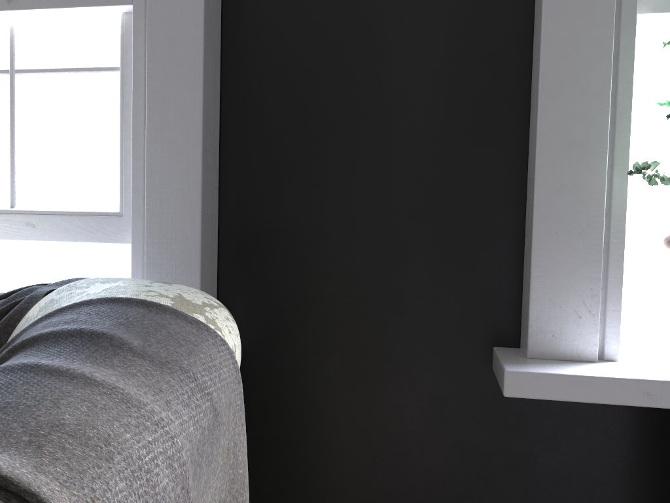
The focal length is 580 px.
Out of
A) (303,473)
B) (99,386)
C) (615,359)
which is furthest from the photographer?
(303,473)

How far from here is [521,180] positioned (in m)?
1.67

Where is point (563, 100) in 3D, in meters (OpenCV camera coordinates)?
(0.59, -0.42, 1.51)

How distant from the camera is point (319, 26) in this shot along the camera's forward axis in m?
1.75

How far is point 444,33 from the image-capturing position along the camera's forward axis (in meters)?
1.69

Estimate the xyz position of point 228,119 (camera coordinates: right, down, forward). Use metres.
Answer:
(-0.33, -0.45, 1.82)

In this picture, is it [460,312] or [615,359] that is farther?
[460,312]

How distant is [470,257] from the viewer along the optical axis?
1707 mm

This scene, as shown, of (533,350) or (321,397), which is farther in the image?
(321,397)

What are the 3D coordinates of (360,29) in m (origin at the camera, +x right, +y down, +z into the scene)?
(0.08, -0.70, 1.73)

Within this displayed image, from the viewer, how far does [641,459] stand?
1.65 meters

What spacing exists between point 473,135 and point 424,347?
0.64 metres

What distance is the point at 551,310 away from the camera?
5.05ft

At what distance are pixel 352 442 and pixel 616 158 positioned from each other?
1107 millimetres

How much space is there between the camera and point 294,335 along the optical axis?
181cm

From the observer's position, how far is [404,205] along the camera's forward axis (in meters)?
1.73

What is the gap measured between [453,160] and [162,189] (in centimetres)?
86

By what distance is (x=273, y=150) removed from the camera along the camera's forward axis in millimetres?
1796

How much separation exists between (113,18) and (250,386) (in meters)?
1.24

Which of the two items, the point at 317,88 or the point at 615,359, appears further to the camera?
the point at 317,88

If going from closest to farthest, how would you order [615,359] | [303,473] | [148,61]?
1. [615,359]
2. [148,61]
3. [303,473]

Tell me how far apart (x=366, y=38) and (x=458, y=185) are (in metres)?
0.52

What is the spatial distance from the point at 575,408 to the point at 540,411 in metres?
0.10
